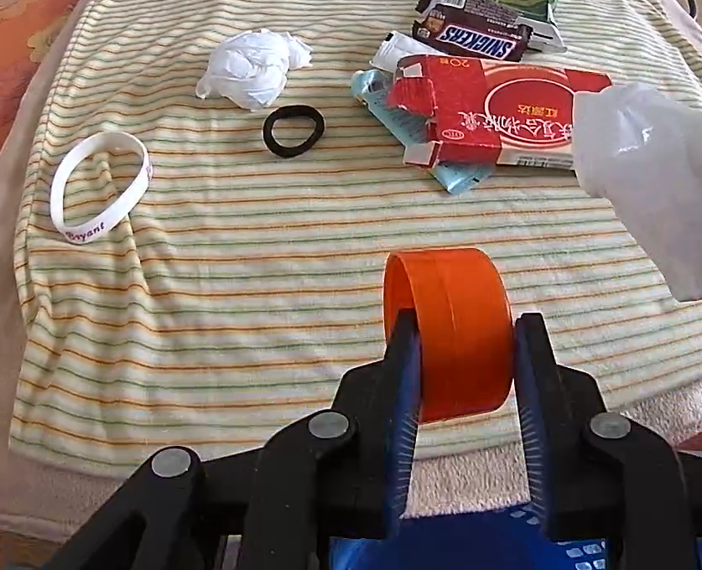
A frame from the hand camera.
**Depth reading at point (287, 269)? Tell me briefly.**
Close to 25.0 centimetres.

**Depth reading at point (511, 177)? Tell me briefly.**
Close to 28.7 centimetres.

**Depth reading at point (363, 325)? Tell me briefly.**
Close to 23.9 centimetres.

**Depth reading at point (596, 410)? Tell me briefly.**
Close to 7.8 centimetres.

**Depth reading at point (342, 49)? Tell me briefly.**
Close to 33.6 centimetres.

**Depth reading at point (62, 37)? Tell me briefly.**
Close to 34.7 centimetres.

